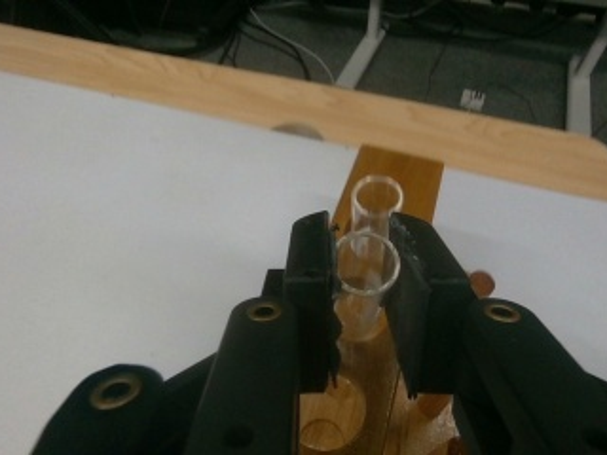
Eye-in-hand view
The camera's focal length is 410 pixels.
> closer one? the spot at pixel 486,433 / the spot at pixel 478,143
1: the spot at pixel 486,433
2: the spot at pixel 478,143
1
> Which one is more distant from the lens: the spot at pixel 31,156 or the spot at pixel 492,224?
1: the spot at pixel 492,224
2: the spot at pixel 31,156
2
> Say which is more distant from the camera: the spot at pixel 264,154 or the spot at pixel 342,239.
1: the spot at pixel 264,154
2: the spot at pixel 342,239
1
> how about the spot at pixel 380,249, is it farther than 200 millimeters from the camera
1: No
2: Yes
1
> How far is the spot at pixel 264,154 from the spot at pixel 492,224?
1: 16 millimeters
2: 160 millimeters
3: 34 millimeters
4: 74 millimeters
2
